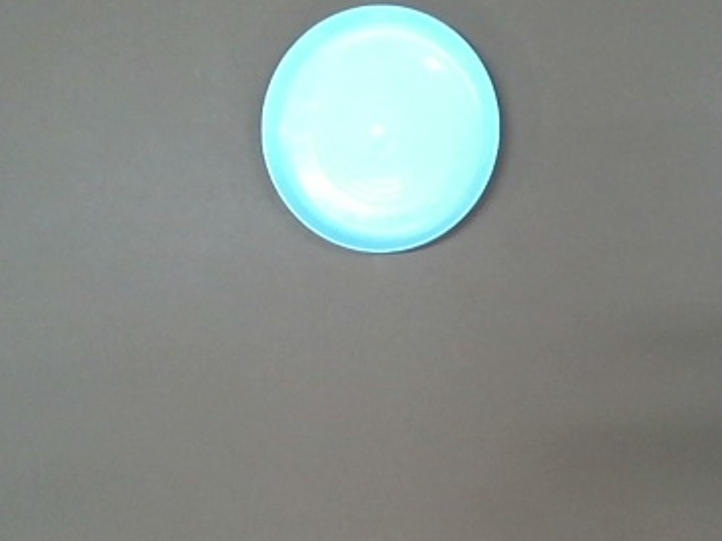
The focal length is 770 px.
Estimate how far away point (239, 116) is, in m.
0.62
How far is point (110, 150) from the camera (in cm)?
62.8
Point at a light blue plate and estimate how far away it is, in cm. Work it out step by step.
Pixel: (378, 112)
Edges: (380, 6), (380, 251)
Apparent size = 251 - 6 = 245 px
Physical size ~ 18.5 cm
Distance = focal length * physical size / apparent size = 770 * 18.5 / 245 = 58.1 cm
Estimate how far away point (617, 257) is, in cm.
61.1
